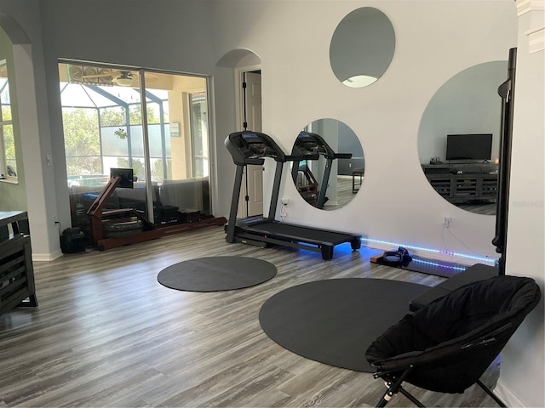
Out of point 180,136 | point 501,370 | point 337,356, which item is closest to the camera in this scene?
point 501,370

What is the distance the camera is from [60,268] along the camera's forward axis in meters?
4.93

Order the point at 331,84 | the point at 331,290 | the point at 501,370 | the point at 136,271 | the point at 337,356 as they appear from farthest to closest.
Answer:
1. the point at 331,84
2. the point at 136,271
3. the point at 331,290
4. the point at 337,356
5. the point at 501,370

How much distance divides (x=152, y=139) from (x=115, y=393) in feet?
15.3

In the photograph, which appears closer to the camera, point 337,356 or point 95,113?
point 337,356

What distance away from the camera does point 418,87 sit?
4887mm

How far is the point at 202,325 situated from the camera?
338 centimetres

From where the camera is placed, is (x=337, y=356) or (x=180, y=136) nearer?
(x=337, y=356)

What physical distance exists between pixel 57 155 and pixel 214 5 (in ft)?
11.3

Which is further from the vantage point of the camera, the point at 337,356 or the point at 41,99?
the point at 41,99

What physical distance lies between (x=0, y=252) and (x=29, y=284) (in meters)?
0.49

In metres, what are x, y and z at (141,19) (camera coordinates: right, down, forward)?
(-1.83, -2.59, 6.09)

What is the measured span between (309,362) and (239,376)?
1.53ft

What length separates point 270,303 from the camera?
3.79 metres

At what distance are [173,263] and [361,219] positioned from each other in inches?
95.8

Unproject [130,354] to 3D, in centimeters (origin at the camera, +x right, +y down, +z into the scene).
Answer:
(-96, 102, 295)

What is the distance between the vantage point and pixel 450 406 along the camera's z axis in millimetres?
2320

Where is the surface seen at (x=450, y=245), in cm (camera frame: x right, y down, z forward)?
(198, 46, 487)

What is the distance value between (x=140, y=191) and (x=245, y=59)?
277 cm

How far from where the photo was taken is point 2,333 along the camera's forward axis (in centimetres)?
328

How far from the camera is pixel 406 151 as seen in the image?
16.6 ft

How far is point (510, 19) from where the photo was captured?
4172mm

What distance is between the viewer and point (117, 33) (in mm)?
5871
